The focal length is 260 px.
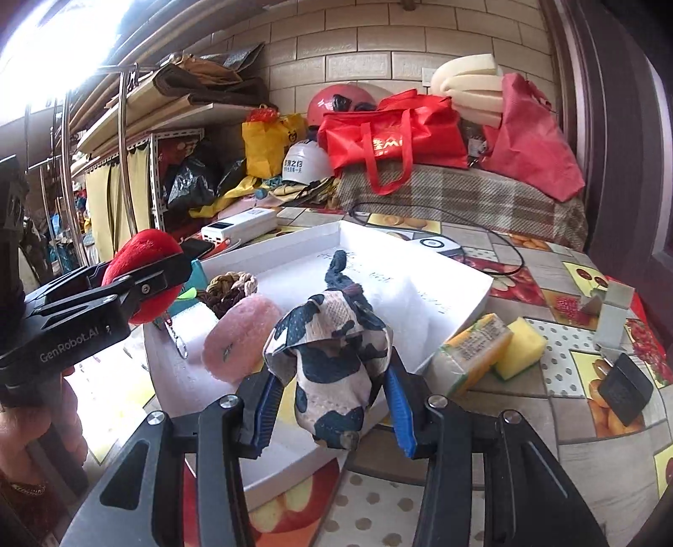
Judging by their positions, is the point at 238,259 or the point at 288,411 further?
the point at 238,259

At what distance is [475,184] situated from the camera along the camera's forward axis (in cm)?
54.3

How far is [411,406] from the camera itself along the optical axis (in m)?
0.074

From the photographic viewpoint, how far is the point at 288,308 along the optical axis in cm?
26.4

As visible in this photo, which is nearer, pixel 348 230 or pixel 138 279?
pixel 138 279

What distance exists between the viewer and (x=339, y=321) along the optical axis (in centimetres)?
9.4

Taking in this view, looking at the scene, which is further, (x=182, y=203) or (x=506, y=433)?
(x=182, y=203)

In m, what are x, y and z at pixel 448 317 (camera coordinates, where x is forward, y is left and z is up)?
(0.247, -0.118, -0.032)

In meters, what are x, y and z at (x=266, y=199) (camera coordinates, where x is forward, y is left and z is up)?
(0.815, 0.225, 0.287)

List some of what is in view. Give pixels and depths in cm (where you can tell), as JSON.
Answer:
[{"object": "pink round plush", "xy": [242, 333], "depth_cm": 16.8}, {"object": "wrapped sponge pack", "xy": [473, 351], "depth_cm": 14.2}, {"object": "yellow sponge", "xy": [522, 341], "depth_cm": 17.4}, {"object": "braided brown knot", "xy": [229, 286], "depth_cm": 23.3}, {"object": "white box", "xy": [459, 312]}, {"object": "black adapter", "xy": [625, 389]}]

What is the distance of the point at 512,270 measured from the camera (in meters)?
0.346

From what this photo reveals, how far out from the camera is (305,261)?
35.7 cm

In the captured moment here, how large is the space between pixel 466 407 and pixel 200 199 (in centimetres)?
102.3

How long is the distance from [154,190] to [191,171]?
0.568 ft

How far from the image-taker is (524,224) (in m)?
0.508

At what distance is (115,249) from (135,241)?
150.4cm

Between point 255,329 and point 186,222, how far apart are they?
42.81 inches

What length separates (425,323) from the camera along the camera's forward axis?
237 millimetres
